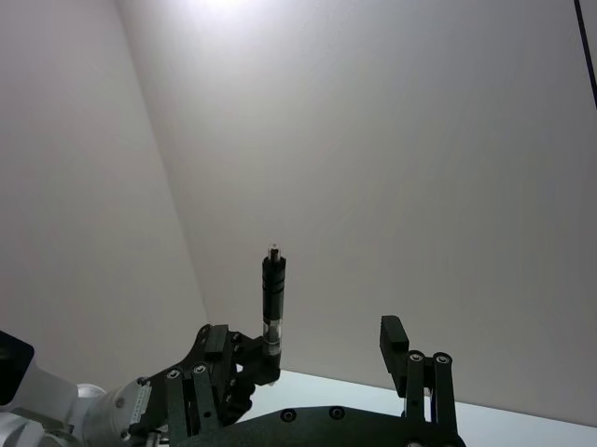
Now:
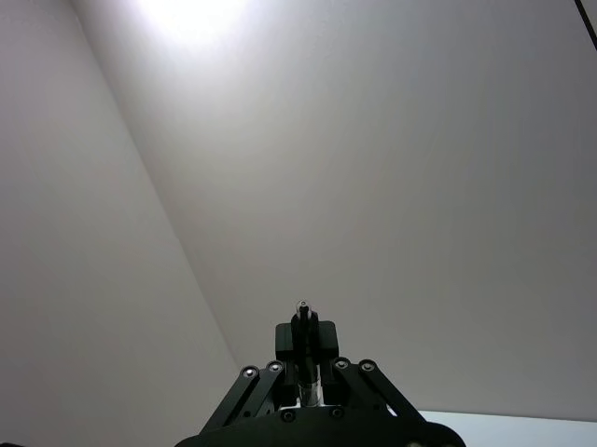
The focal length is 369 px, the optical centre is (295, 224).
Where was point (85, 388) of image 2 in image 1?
[62, 316]
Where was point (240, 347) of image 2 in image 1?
[214, 305]
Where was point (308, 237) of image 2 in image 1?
[295, 208]
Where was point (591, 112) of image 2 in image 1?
[573, 129]
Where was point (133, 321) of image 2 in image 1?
[116, 262]
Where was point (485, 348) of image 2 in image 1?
[440, 335]
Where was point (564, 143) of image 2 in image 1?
[544, 155]
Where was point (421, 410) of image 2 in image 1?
[373, 384]
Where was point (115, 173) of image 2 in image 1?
[118, 116]
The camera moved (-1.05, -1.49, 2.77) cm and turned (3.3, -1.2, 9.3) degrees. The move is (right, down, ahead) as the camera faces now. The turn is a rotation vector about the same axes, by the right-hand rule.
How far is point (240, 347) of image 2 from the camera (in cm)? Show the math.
Match in image 1: (214, 305)
Lens distortion: small
Corrected for the turn = (214, 305) rotated by (-3.3, 1.2, -9.3) degrees = (237, 339)
Parallax in y = 339 - 347 = -8 px, too small to triangulate
Depth by eye ~ 99.3 cm
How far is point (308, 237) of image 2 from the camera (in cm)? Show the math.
Match in image 1: (295, 208)
Lens distortion: small
Corrected for the turn = (295, 208) rotated by (-3.3, 1.2, -9.3) degrees = (302, 229)
Parallax in y = 229 - 237 = -8 px, too small to triangulate
Depth by eye ~ 71.0 cm
